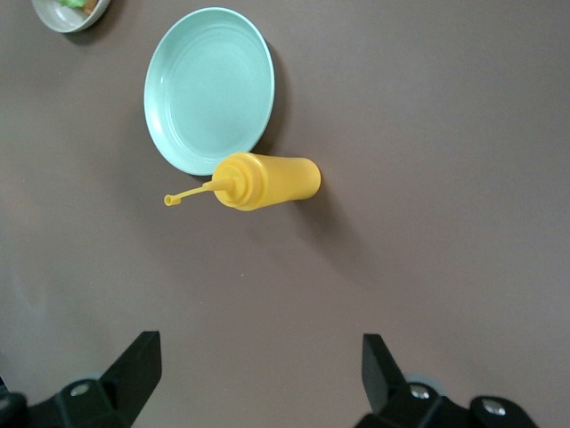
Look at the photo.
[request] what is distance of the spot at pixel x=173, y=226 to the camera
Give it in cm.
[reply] 49.1 cm.
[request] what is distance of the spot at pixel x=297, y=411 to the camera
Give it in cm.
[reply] 42.4 cm.
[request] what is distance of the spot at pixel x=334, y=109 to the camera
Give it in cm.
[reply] 37.4 cm.
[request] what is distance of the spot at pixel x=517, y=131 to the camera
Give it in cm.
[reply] 30.3 cm.
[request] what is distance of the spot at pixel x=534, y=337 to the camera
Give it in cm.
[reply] 30.9 cm.
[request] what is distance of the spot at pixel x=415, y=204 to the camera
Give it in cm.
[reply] 34.4 cm.
